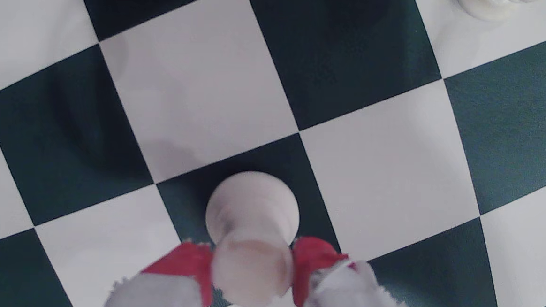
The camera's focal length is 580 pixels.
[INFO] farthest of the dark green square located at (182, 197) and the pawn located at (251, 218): the dark green square
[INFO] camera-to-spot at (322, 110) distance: 134 mm
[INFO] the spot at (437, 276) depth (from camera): 143 mm
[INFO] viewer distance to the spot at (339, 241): 141 mm
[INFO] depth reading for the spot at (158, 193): 140 mm
